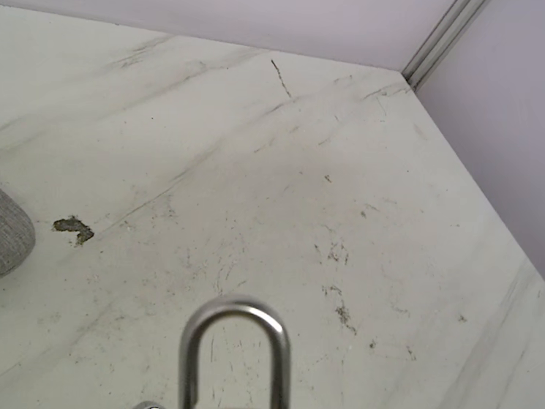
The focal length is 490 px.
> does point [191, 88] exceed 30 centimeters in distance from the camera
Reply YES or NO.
YES
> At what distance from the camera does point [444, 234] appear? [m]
0.63 meters
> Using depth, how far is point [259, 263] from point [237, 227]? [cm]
4 centimeters
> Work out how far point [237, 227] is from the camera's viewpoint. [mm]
476 millimeters
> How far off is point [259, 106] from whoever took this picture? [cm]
61 centimeters
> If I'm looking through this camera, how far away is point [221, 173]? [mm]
508 millimeters
